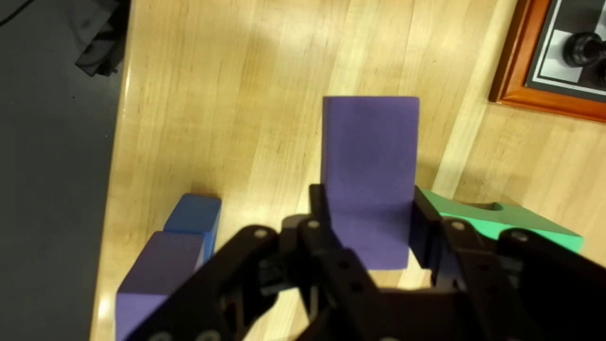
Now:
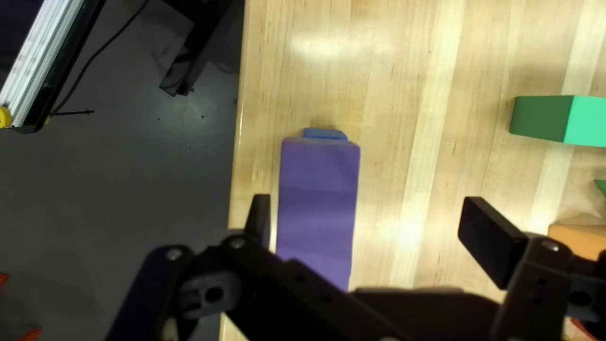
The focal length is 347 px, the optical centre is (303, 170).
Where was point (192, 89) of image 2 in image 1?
[115, 70]
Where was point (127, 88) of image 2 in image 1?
[37, 58]
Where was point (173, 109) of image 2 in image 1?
[91, 89]
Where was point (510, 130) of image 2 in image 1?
hidden
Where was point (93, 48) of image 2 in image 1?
out of view
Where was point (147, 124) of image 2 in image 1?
[58, 102]
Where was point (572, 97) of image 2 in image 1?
hidden
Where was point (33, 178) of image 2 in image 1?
out of view
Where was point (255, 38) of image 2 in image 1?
[134, 96]
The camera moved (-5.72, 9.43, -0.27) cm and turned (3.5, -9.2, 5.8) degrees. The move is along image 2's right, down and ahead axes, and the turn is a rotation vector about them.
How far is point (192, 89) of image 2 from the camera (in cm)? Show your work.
Same point in image 1: (115, 70)
Lens distortion: small
Corrected for the turn = (115, 70) rotated by (-3.5, 9.2, -5.8) degrees = (177, 114)
Shift in y = 114 - 89 = 25 px
Pixels from centre = 114 - 170 = -56 px
Depth = (focal length * move down - pixels from centre * move ahead) / shift = (347 * 9.43 - (-56) * (-0.27)) / 25 = (3272.21 - 15.12) / 25 = 3257.09 / 25 = 130.3 cm
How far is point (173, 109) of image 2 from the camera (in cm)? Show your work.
Same point in image 1: (91, 89)
Lens distortion: small
Corrected for the turn = (91, 89) rotated by (-3.5, 9.2, -5.8) degrees = (158, 134)
Shift in y = 134 - 109 = 25 px
Pixels from centre = 134 - 170 = -36 px
Depth = (focal length * move down - pixels from centre * move ahead) / shift = (347 * 9.43 - (-36) * (-0.27)) / 25 = (3272.21 - 9.72) / 25 = 3262.49 / 25 = 130.5 cm
